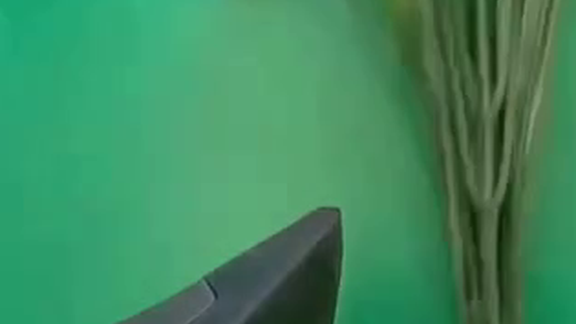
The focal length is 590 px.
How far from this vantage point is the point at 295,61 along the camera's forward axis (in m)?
0.157

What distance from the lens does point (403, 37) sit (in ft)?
0.497

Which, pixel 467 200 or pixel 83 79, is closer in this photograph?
pixel 467 200

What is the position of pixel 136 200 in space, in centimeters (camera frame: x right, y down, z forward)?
(-3.5, 0.9, 15.2)

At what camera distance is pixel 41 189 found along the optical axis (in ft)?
0.518

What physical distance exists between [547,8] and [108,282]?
125 mm

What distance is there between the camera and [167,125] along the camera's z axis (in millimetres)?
156

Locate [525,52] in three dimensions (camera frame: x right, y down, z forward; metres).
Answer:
(0.059, -0.027, 0.138)

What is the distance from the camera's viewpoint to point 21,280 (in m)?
0.151

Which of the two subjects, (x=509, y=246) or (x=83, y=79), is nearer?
(x=509, y=246)

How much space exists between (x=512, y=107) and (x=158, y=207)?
89mm

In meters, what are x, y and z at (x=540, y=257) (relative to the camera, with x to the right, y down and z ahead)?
(0.059, 0.023, 0.132)

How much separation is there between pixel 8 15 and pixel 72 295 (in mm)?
80

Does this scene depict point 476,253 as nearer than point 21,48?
Yes

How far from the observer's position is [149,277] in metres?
0.146

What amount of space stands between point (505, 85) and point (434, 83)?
0.018 m

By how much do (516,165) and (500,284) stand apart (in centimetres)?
2.8

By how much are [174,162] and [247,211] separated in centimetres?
2.2

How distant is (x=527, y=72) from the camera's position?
0.455 ft

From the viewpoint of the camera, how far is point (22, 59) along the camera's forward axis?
0.170m

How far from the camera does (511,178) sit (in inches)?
5.37
